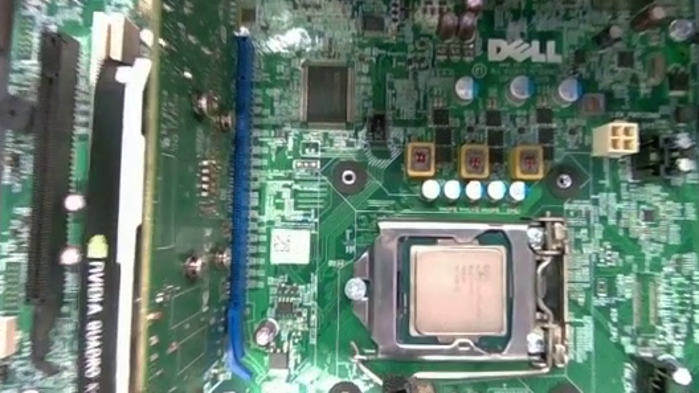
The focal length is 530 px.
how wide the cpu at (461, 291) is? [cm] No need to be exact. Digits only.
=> 3
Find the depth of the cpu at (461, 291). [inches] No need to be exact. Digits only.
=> 7
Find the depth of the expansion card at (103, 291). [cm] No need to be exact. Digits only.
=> 11
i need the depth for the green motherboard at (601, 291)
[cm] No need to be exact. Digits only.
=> 18
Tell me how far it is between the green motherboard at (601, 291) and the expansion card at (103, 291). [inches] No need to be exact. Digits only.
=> 6
